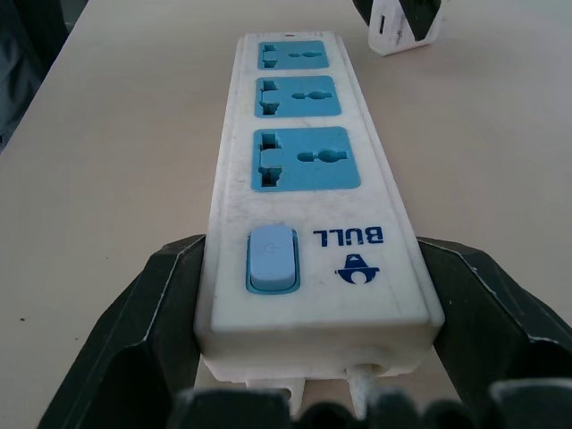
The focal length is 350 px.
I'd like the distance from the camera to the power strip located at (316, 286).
7.8 centimeters
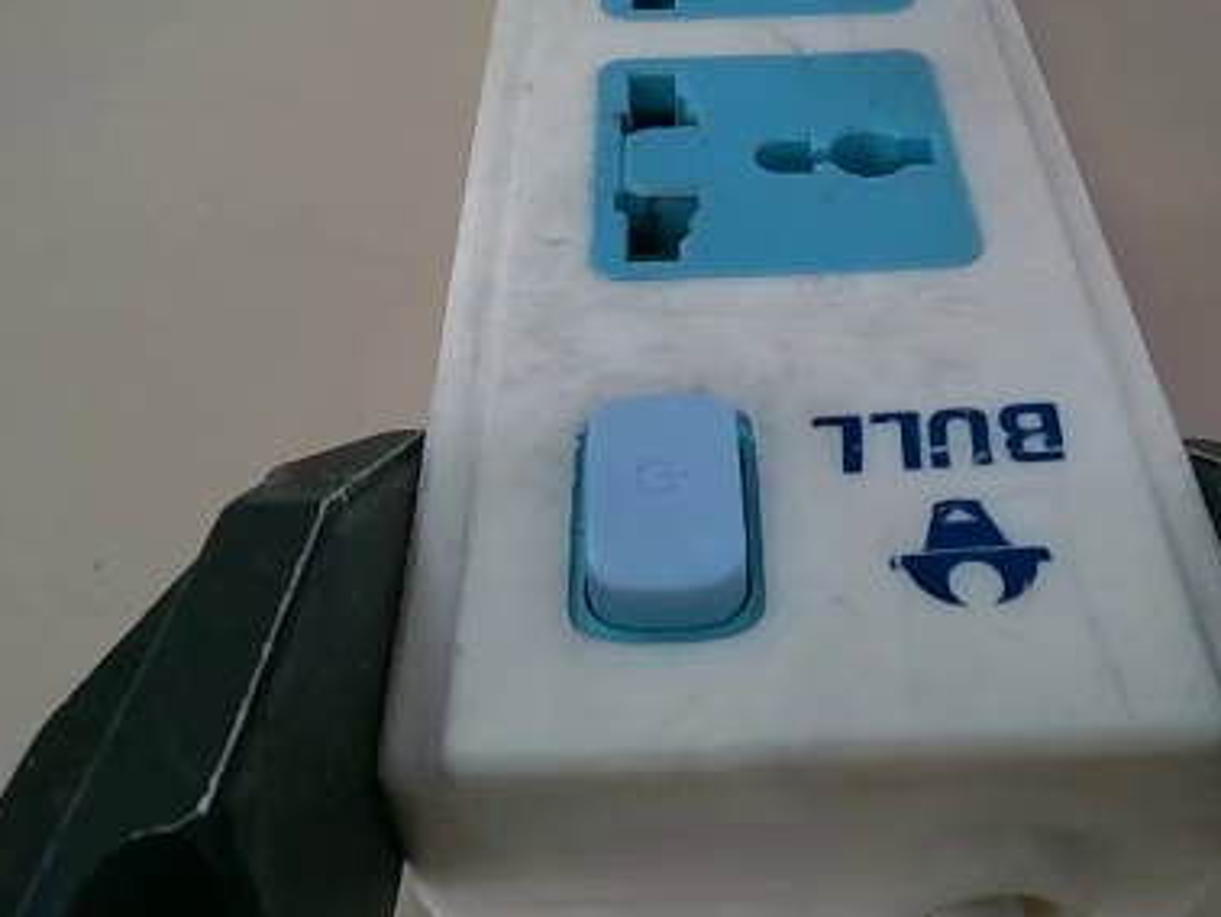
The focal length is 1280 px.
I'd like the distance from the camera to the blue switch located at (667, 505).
8.0 centimeters
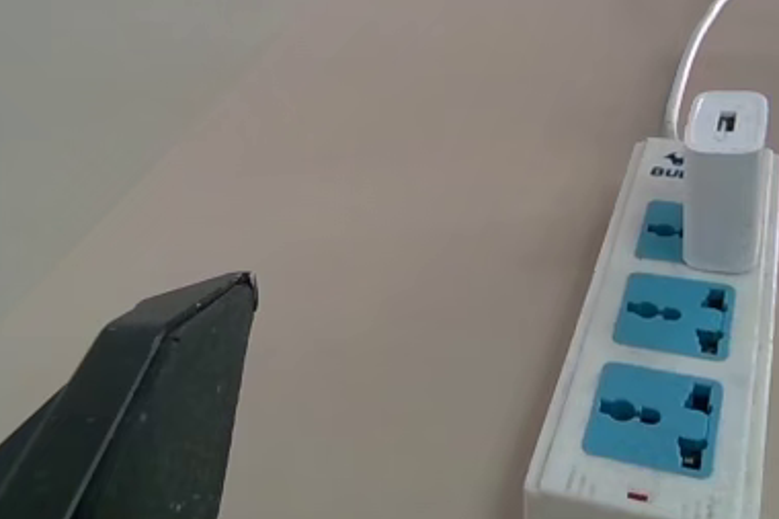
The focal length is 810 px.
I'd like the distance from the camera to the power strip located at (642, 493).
19.7 centimeters
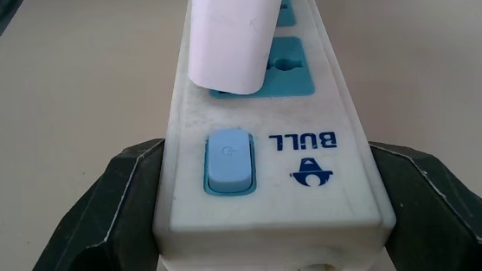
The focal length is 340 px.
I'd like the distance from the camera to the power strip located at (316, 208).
7.6 centimeters
